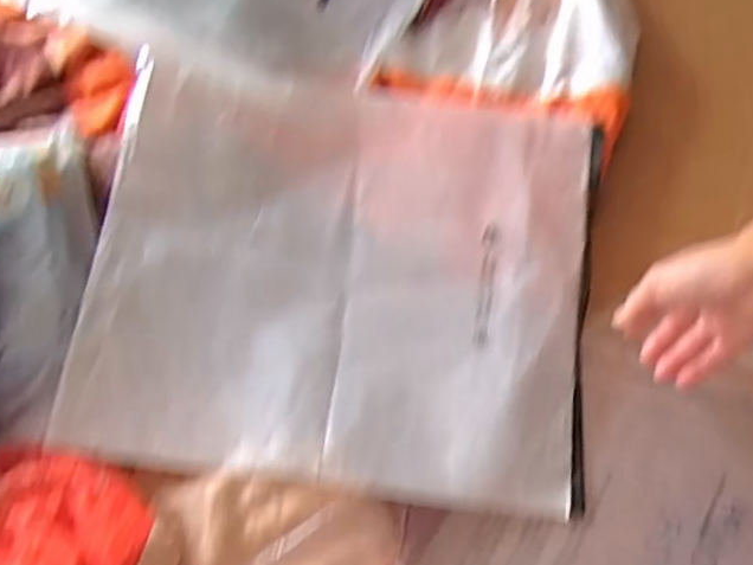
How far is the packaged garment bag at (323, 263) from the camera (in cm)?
57.9
